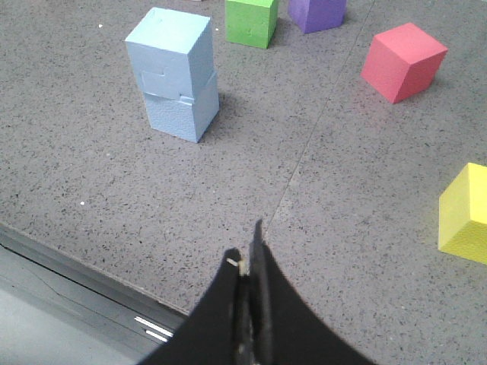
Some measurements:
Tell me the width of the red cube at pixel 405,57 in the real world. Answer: about 90 millimeters
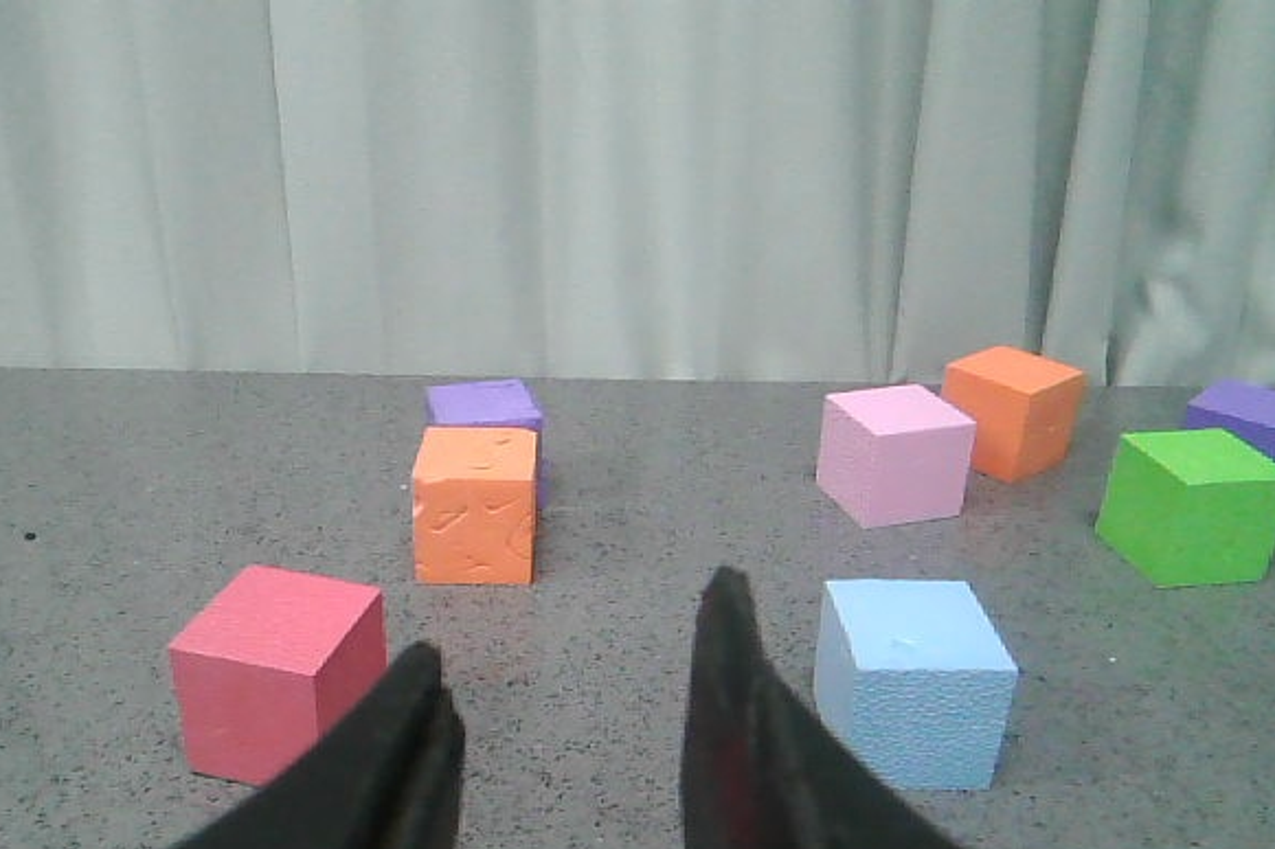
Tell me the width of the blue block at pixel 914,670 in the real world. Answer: about 84 millimeters
